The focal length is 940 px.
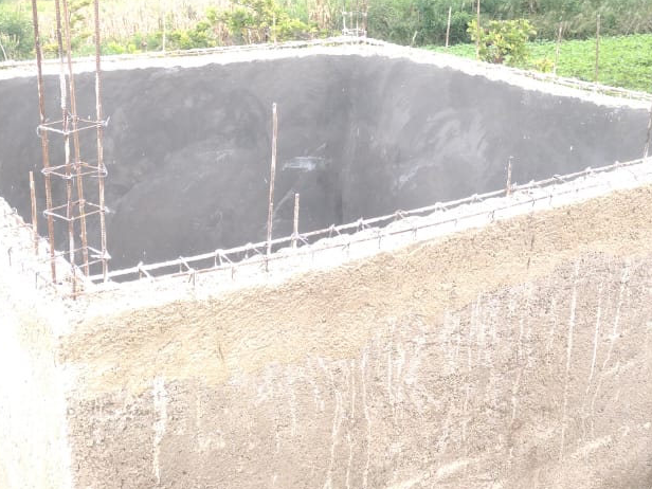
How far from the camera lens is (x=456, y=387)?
2674 mm

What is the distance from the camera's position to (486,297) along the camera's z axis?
265 cm

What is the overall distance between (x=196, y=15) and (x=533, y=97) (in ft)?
29.4

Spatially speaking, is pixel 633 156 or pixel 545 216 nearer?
pixel 545 216

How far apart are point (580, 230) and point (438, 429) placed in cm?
72

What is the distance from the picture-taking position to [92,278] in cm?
214

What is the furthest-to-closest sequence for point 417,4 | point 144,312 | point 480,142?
point 417,4 → point 480,142 → point 144,312

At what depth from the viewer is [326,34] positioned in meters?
11.4

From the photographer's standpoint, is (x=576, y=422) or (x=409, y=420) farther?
(x=576, y=422)

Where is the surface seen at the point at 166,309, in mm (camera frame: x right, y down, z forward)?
(-341, 138, 2024)

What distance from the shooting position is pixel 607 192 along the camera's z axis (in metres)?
2.87

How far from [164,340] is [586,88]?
8.90 feet

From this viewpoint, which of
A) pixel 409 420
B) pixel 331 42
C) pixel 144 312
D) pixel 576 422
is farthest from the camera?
pixel 331 42

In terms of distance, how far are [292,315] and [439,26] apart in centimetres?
1124

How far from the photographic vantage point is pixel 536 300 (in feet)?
9.13

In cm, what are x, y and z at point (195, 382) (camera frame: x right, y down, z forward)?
(-29, 31, 212)

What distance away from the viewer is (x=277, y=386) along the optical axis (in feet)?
7.50

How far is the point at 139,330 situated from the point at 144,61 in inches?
121

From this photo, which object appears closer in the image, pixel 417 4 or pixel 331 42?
pixel 331 42

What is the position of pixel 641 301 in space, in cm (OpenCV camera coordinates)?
(101, 18, 309)

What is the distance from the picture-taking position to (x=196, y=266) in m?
5.24

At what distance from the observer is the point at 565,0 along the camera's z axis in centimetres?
1309

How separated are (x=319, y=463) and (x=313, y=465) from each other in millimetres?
17
